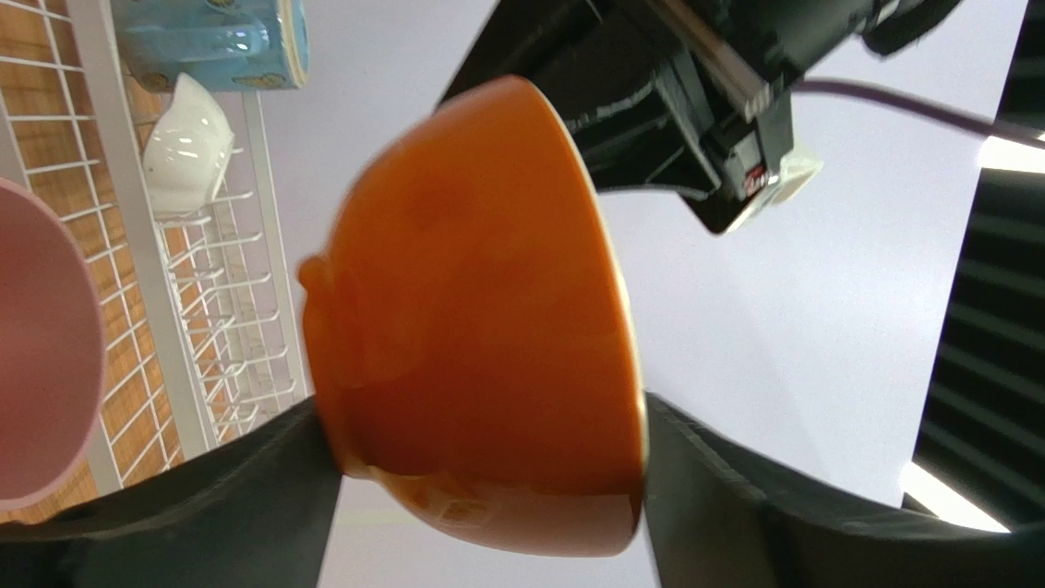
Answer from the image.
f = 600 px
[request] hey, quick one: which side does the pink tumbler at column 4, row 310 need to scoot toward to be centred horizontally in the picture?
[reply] right
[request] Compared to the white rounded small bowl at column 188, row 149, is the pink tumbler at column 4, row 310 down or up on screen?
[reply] down
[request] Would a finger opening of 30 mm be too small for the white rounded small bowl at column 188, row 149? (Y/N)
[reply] Y
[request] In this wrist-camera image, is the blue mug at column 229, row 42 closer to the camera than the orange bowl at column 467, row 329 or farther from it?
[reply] farther
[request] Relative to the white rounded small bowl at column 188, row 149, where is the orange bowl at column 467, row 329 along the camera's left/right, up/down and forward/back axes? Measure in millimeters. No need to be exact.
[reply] right by 186 mm, then down by 114 mm, then back by 269 mm
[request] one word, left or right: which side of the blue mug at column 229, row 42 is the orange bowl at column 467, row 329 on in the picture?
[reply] right
